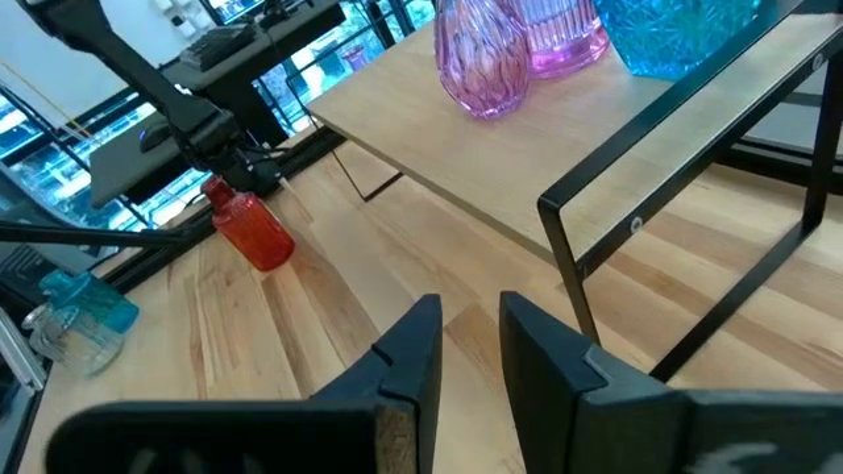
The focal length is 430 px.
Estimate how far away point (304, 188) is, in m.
0.679
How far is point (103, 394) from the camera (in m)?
0.502
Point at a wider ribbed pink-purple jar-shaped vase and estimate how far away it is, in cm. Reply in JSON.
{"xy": [567, 32], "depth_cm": 27.0}
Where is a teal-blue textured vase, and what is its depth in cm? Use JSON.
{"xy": [665, 32], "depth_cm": 21.2}
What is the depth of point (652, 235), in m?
0.346
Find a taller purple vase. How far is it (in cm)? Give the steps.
Pixel: (481, 37)
Edge pixels: (436, 59), (528, 59)
Size in the image = 528 - 436 = 92 px
Physical size ≈ 5.7 cm
Distance = focal length * physical size / size in the image = 430 * 5.7 / 92 = 26.6 cm
